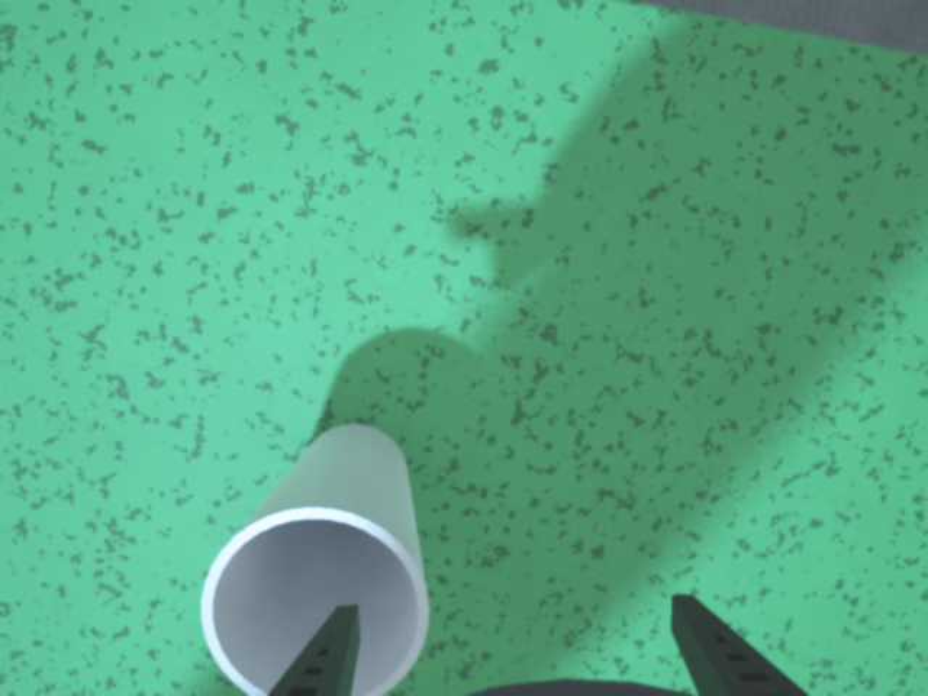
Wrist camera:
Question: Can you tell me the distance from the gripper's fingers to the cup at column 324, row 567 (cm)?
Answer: Around 15.5 centimetres, I'd say.

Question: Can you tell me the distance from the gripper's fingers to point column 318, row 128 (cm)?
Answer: Around 21.4 centimetres, I'd say.

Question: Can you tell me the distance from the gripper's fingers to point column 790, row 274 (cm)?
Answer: Around 22.5 centimetres, I'd say.

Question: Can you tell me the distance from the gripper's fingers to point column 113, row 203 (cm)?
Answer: Around 23.9 centimetres, I'd say.

